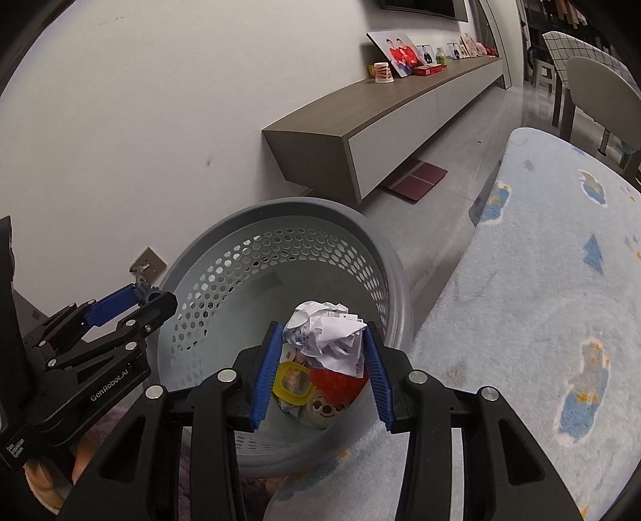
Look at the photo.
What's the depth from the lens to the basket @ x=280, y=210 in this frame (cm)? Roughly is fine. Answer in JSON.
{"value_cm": 26}

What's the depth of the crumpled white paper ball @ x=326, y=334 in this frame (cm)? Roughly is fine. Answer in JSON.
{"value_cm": 12}

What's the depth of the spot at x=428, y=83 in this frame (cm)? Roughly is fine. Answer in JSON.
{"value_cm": 63}

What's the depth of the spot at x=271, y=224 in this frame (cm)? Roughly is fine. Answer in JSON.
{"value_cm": 28}

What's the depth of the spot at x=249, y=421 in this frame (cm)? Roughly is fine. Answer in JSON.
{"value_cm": 6}

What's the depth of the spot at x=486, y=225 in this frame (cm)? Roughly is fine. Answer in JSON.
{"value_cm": 19}

